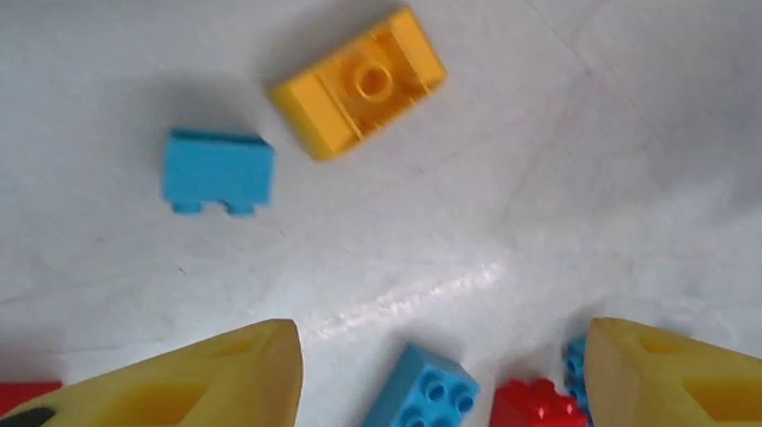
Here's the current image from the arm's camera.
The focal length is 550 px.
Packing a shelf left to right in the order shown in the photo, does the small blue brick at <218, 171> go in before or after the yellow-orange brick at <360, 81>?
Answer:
before
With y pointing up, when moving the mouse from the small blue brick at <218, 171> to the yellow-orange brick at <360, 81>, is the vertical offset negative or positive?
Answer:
positive
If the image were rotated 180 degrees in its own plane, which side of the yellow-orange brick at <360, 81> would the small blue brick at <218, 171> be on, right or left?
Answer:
right
